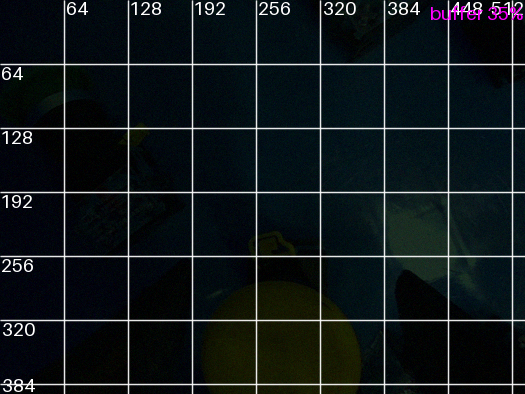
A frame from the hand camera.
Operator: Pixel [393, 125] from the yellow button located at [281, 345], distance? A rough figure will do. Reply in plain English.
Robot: As the crow flies, pixel [393, 125] to the yellow button located at [281, 345] is 0.11m.
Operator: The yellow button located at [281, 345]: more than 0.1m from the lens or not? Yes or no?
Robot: No
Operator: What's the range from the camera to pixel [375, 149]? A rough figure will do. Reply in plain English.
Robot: Pixel [375, 149] has a depth from the camera of 0.14m.
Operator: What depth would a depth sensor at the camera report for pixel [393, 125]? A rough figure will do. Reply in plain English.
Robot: The depth at pixel [393, 125] is 0.14m.
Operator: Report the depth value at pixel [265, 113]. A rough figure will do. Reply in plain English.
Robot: Pixel [265, 113] appears at a camera distance of 0.15m.
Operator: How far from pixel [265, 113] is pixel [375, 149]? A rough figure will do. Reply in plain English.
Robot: Taking depth into account, pixel [375, 149] and pixel [265, 113] are 0.05m apart.
